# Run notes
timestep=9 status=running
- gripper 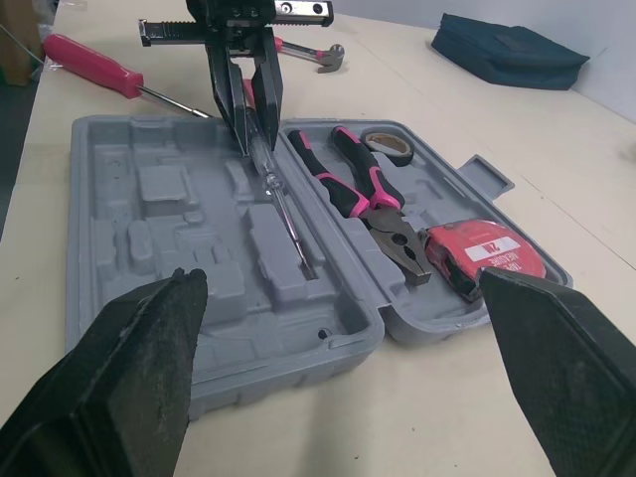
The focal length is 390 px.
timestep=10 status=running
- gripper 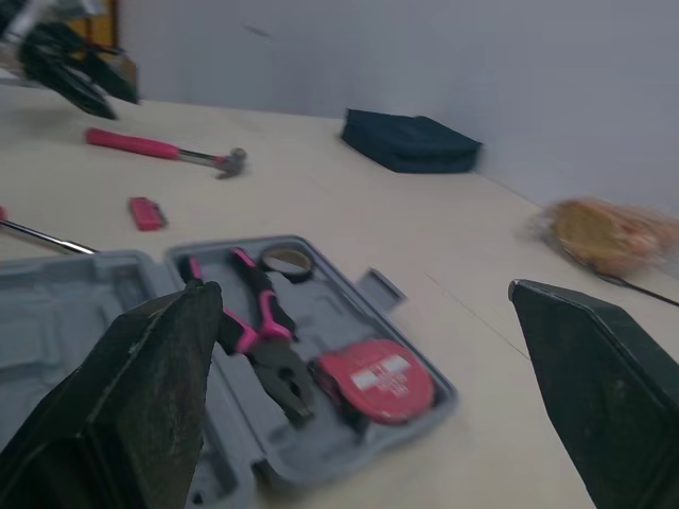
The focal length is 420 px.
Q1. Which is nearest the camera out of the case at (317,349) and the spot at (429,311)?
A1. The case at (317,349).

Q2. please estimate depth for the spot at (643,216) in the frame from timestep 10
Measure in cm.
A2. 54.7 centimeters.

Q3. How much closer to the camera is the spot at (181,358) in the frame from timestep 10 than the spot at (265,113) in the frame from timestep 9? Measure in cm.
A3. 17.2 centimeters.

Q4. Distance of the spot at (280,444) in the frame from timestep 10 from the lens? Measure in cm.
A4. 19.2 centimeters.

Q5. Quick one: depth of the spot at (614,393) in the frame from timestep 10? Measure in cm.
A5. 6.4 centimeters.

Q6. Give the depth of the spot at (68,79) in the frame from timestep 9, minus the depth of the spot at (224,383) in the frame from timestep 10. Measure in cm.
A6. 10.0 centimeters.

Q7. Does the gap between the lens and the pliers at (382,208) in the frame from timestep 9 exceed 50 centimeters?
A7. No.

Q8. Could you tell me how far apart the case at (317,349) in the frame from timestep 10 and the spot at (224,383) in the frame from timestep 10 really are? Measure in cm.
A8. 6.4 centimeters.

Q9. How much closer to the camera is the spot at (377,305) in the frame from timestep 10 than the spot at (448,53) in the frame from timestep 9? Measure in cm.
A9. 34.6 centimeters.

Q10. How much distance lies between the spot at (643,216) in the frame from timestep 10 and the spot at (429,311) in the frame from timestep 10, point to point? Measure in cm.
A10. 40.2 centimeters.

